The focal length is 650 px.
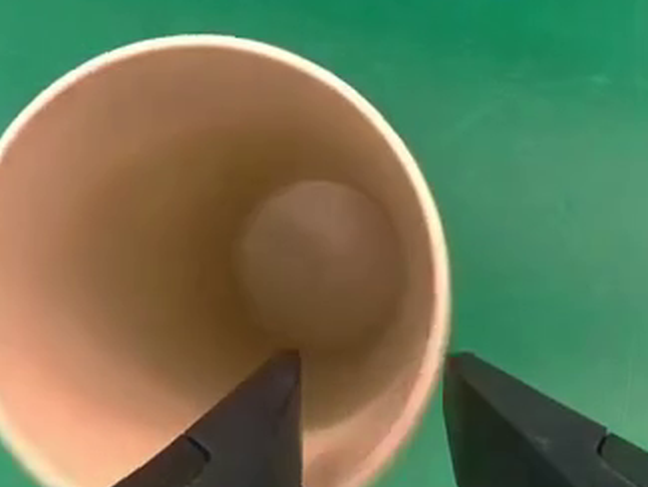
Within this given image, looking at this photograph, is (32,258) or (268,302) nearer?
(32,258)

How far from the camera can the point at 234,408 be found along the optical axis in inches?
3.10

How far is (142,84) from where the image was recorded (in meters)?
0.110

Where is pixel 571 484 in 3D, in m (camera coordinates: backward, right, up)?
(-0.064, 0.025, -0.025)

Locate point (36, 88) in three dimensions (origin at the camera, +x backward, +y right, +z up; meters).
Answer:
(-0.242, -0.106, 0.057)

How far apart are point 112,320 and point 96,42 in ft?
0.458

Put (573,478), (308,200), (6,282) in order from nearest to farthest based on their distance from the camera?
(573,478) < (6,282) < (308,200)

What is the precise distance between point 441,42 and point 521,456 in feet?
0.561

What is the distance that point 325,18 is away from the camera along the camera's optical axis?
22.5 centimetres

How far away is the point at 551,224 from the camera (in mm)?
212

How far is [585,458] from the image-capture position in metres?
0.068

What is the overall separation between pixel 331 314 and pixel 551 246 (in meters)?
0.076

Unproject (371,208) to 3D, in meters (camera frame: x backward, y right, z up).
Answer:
(-0.199, 0.015, 0.010)

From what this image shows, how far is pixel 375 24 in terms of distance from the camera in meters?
0.222

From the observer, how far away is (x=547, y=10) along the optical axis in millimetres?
214

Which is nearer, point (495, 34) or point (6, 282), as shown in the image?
point (6, 282)

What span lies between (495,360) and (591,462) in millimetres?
151

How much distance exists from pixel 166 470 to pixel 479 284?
166 mm

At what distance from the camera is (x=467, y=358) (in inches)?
3.99

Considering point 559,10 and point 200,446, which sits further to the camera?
point 559,10

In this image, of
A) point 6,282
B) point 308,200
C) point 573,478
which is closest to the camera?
point 573,478

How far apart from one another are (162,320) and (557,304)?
0.128 meters

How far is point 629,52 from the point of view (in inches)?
8.25
